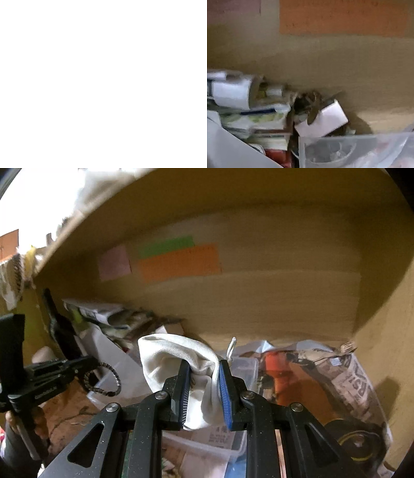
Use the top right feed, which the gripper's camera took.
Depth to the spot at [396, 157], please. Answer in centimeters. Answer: Approx. 28.1cm
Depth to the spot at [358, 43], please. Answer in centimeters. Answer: Approx. 30.7cm
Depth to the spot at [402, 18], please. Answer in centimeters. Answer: Approx. 29.0cm
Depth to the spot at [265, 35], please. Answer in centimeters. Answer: Approx. 29.8cm
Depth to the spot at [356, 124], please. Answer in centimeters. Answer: Approx. 35.7cm
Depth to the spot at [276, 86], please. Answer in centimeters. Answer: Approx. 30.1cm
